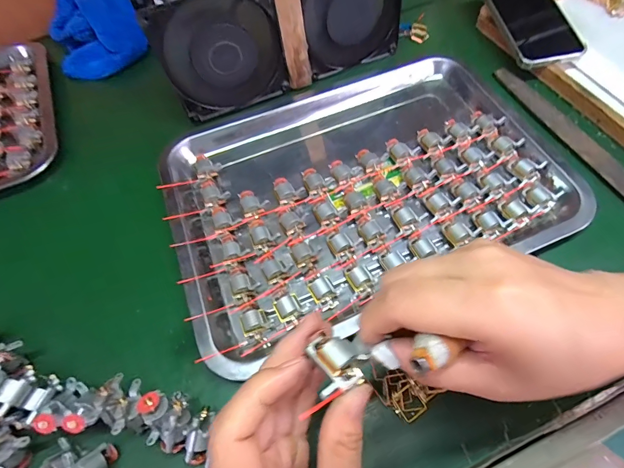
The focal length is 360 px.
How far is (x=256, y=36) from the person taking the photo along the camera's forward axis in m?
0.39

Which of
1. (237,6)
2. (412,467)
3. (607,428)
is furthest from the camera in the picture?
(237,6)

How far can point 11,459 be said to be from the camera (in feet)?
0.85

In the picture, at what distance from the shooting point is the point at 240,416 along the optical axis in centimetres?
14.6

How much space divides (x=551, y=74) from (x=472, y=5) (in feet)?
0.69

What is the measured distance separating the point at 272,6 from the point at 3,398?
1.214 feet

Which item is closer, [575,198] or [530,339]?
[530,339]

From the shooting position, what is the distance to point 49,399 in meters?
0.26

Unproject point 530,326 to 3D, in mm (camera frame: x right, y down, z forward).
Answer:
(80, 34, 123)

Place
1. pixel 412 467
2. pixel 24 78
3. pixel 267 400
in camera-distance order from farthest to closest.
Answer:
pixel 24 78 > pixel 412 467 > pixel 267 400

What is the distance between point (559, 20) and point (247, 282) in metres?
0.47

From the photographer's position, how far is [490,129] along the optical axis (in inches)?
13.73

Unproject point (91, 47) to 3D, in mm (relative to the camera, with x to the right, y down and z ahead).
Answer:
(-279, -240, 497)

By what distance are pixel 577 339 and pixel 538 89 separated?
1.195 ft

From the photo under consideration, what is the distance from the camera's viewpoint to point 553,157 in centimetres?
31.2

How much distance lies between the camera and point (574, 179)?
0.30 metres

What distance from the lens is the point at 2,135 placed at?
17.50 inches

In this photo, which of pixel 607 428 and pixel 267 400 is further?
pixel 607 428

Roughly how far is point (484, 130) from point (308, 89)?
8.47 inches

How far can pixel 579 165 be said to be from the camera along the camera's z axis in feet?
1.09

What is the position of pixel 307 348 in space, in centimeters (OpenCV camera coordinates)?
(-0.1, 5.5, 17.6)

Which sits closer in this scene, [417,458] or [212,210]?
[417,458]

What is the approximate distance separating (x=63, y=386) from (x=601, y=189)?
47.2 centimetres
